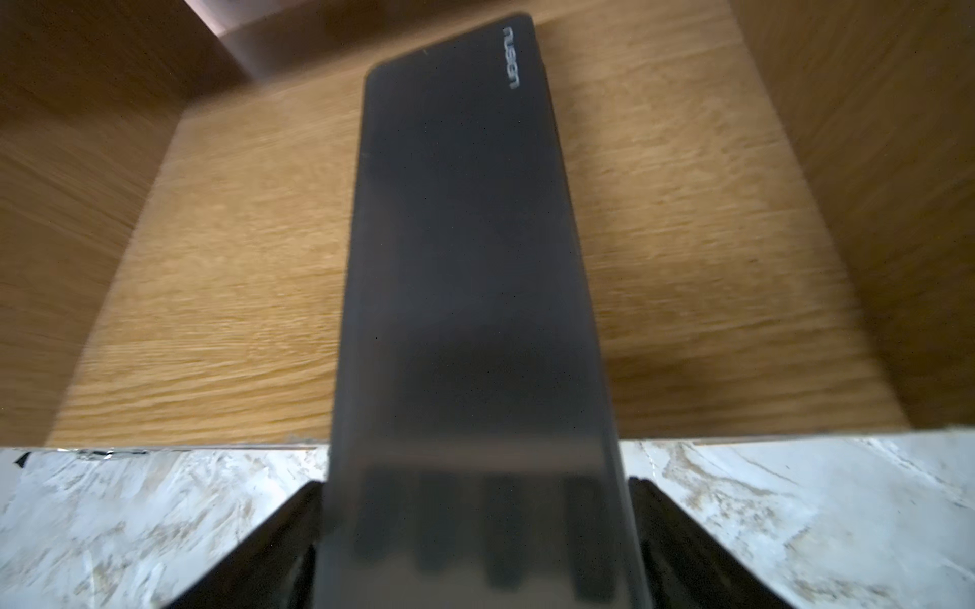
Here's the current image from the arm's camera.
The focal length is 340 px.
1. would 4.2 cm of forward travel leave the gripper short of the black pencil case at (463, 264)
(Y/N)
N.
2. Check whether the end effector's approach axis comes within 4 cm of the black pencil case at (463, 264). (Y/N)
N.
